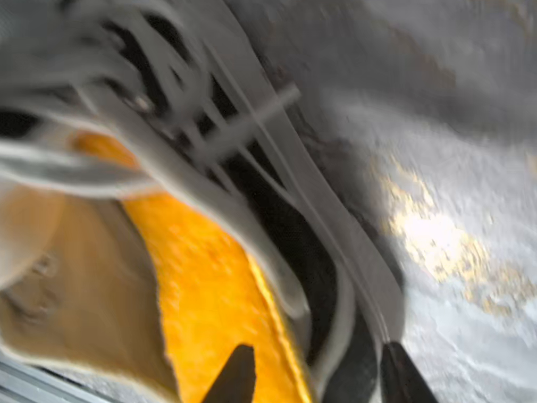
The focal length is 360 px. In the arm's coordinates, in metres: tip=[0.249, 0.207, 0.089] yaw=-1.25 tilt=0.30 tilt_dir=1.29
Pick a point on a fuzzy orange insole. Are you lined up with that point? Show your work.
Fuzzy orange insole: at (210, 305)
Where the gripper would land: (366, 224)
Offset right in the image ≈ -0.048 m
Offset up in the image ≈ -0.007 m
Image right, in the arm's axes = (cos(yaw), sin(yaw)) = (cos(-1.25), sin(-1.25)) = (0.315, -0.949)
Image up, in the arm's axes = (-sin(yaw), cos(yaw)) = (0.949, 0.315)
Move = offset right × image right + offset up × image up = -0.048 × (0.315, -0.949) + (-0.007) × (0.949, 0.315) = (-0.022, 0.043) m
Target = tip + move = (0.249, 0.207) + (-0.022, 0.043) = (0.227, 0.250) m
Distance to move = √((-0.022)² + 0.043²) = 0.048 m
Lined up (within 0.02 m)? 0.048 ≥ 0.02, so no
